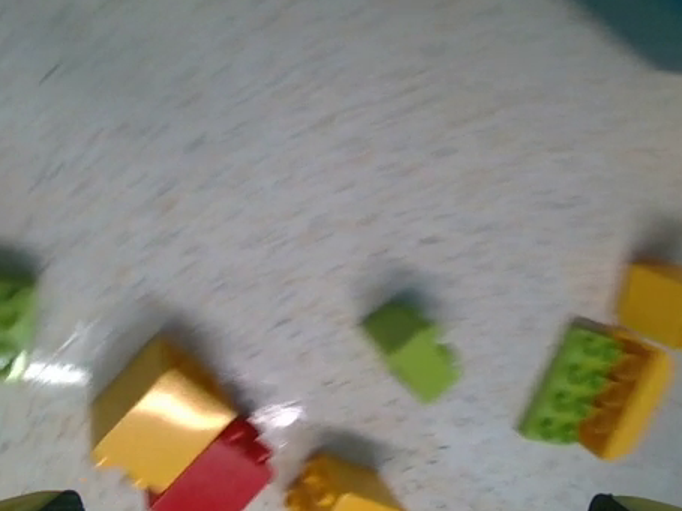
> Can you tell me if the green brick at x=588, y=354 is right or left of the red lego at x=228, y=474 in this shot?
Right
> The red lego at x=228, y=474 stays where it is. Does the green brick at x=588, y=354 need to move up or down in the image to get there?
Down
